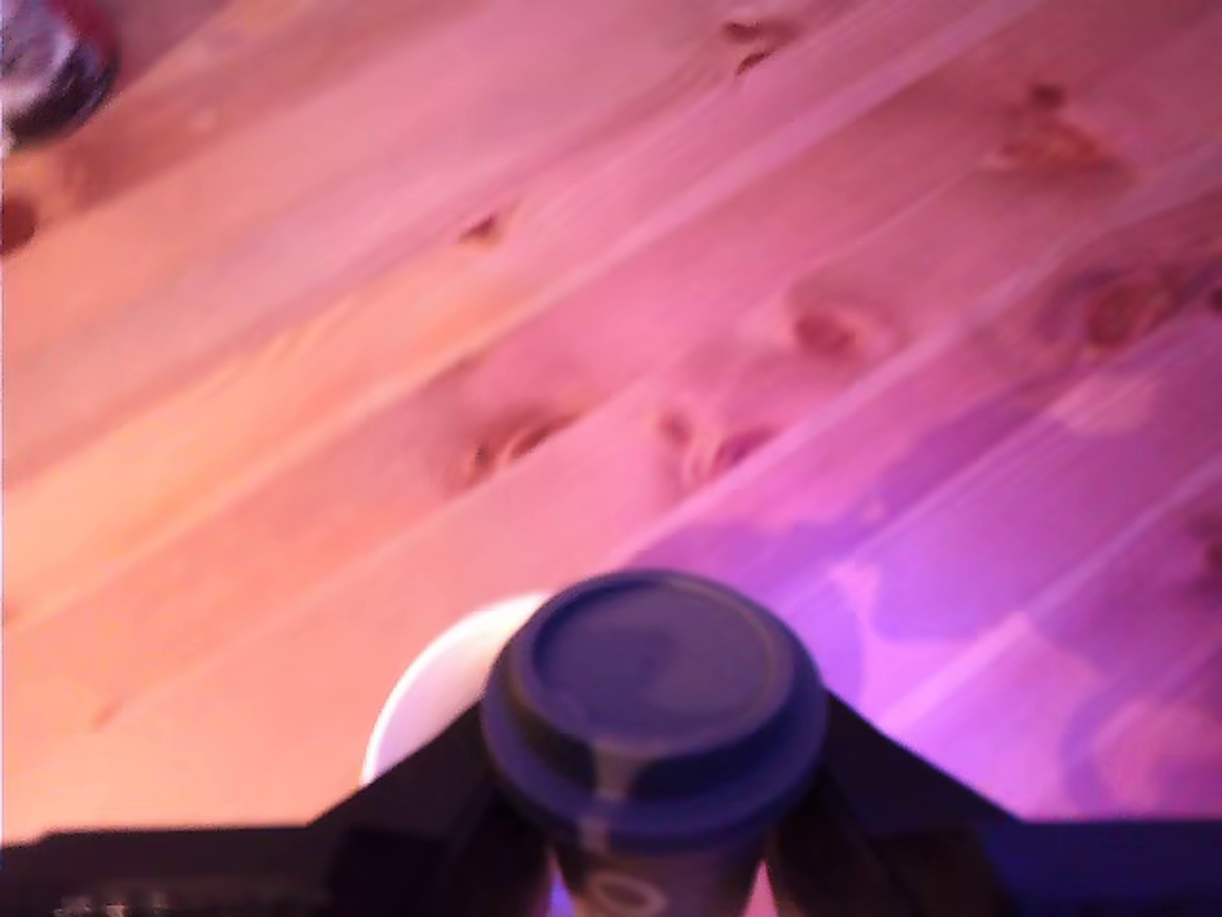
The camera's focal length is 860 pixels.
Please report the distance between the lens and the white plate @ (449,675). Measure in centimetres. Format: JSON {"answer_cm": 20.8}
